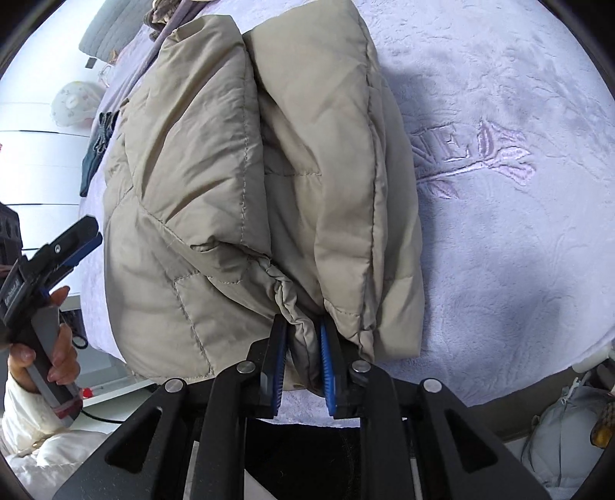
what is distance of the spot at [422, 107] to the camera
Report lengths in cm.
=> Roughly 15 cm
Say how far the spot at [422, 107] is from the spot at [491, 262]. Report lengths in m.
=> Roughly 0.14 m
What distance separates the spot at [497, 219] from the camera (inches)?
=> Roughly 5 in
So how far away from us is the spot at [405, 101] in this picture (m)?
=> Roughly 0.16 m
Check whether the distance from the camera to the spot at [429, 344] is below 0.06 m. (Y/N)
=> N
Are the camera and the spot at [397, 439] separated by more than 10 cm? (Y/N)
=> N
